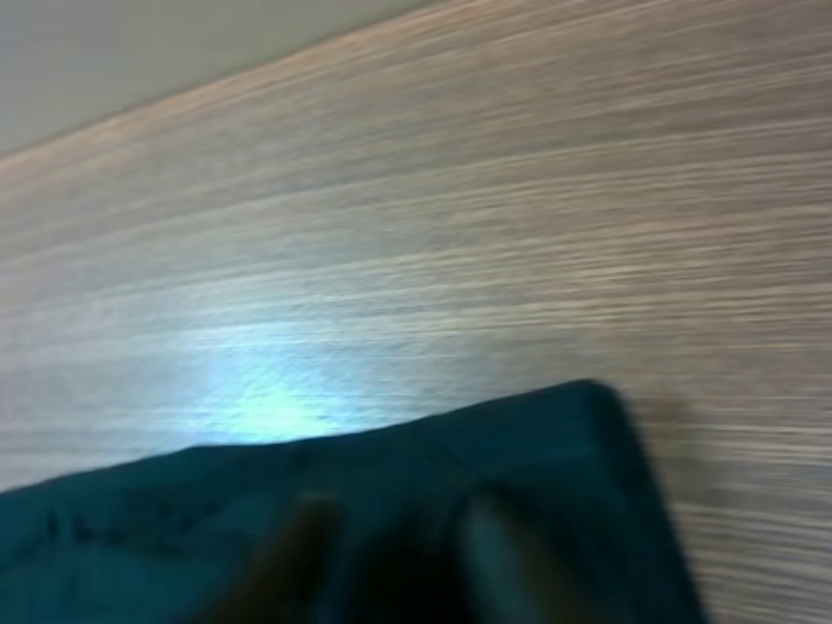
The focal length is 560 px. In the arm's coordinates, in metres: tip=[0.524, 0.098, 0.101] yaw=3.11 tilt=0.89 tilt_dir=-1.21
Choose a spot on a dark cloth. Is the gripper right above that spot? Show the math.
Dark cloth: at (186, 510)
Going straight down, the gripper lands at: (536, 522)
Gap right in the picture ≈ -0.155 m
Gap up in the picture ≈ 0.004 m
Picture right, in the arm's axes = (cos(yaw), sin(yaw)) = (cos(3.11), sin(3.11)) = (-1.000, 0.032)
Picture up, in the arm's axes = (-sin(yaw), cos(yaw)) = (-0.032, -1.000)
Move = gap right · picture right + gap up · picture up = -0.155 · (-1.000, 0.032) + 0.004 · (-0.032, -1.000) = (0.155, -0.009) m
New position = tip + move = (0.524, 0.098) + (0.155, -0.009) = (0.679, 0.089) m
Length of the move = √(0.155² + (-0.009)²) = 0.155 m
Lined up (within 0.02 m)? 0.155 ≥ 0.02, so no
